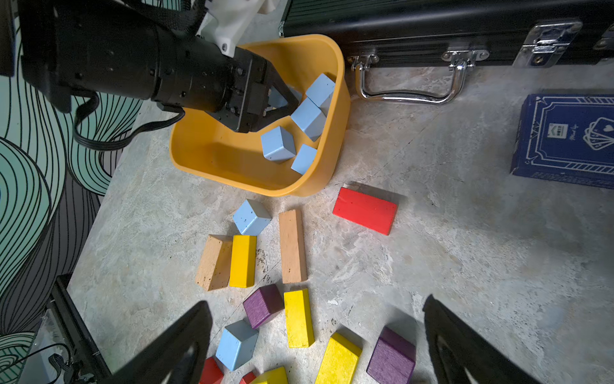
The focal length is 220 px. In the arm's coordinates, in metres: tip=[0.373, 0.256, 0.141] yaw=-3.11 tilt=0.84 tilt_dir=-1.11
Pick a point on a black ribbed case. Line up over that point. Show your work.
Black ribbed case: pixel (432, 19)
Going straight down, the gripper lands at: (370, 282)
Error right in the image ~ 0.075 m
Error up in the image ~ 0.203 m
Image right, in the arm's axes = (cos(yaw), sin(yaw)) = (cos(-3.11), sin(-3.11)) = (-1.000, -0.032)
Image up, in the arm's axes = (-sin(yaw), cos(yaw)) = (0.032, -1.000)
Move = error right * image right + error up * image up = 0.075 * (-1.000, -0.032) + 0.203 * (0.032, -1.000) = (-0.069, -0.205) m
Target = tip + move = (0.373, 0.256) + (-0.069, -0.205) = (0.304, 0.051) m
Length of the move = sqrt((-0.069)**2 + (-0.205)**2) = 0.216 m
Lined up already (within 0.02 m)? 0.216 >= 0.02, so no
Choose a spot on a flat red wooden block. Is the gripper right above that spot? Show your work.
Flat red wooden block: pixel (364, 210)
Going straight down, the gripper lands at: (370, 282)
Error right in the image ~ 0.000 m
Error up in the image ~ 0.064 m
Image right, in the arm's axes = (cos(yaw), sin(yaw)) = (cos(-3.11), sin(-3.11)) = (-1.000, -0.032)
Image up, in the arm's axes = (-sin(yaw), cos(yaw)) = (0.032, -1.000)
Move = error right * image right + error up * image up = 0.000 * (-1.000, -0.032) + 0.064 * (0.032, -1.000) = (0.002, -0.064) m
Target = tip + move = (0.373, 0.256) + (0.002, -0.064) = (0.375, 0.192) m
Length of the move = sqrt(0.002**2 + (-0.064)**2) = 0.064 m
Lined up (within 0.02 m)? 0.064 >= 0.02, so no
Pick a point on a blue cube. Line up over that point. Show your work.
Blue cube: pixel (251, 217)
Going straight down, the gripper lands at: (370, 282)
Error right in the image ~ -0.129 m
Error up in the image ~ 0.063 m
Image right, in the arm's axes = (cos(yaw), sin(yaw)) = (cos(-3.11), sin(-3.11)) = (-1.000, -0.032)
Image up, in the arm's axes = (-sin(yaw), cos(yaw)) = (0.032, -1.000)
Move = error right * image right + error up * image up = -0.129 * (-1.000, -0.032) + 0.063 * (0.032, -1.000) = (0.131, -0.059) m
Target = tip + move = (0.373, 0.256) + (0.131, -0.059) = (0.504, 0.197) m
Length of the move = sqrt(0.131**2 + (-0.059)**2) = 0.144 m
Lined up already (within 0.02 m)? 0.144 >= 0.02, so no
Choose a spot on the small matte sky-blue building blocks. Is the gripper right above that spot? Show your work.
Small matte sky-blue building blocks: pixel (309, 118)
Going straight down, the gripper lands at: (370, 282)
Error right in the image ~ -0.051 m
Error up in the image ~ 0.163 m
Image right, in the arm's axes = (cos(yaw), sin(yaw)) = (cos(-3.11), sin(-3.11)) = (-1.000, -0.032)
Image up, in the arm's axes = (-sin(yaw), cos(yaw)) = (0.032, -1.000)
Move = error right * image right + error up * image up = -0.051 * (-1.000, -0.032) + 0.163 * (0.032, -1.000) = (0.056, -0.161) m
Target = tip + move = (0.373, 0.256) + (0.056, -0.161) = (0.429, 0.095) m
Length of the move = sqrt(0.056**2 + (-0.161)**2) = 0.170 m
Lined up (within 0.02 m)? 0.170 >= 0.02, so no
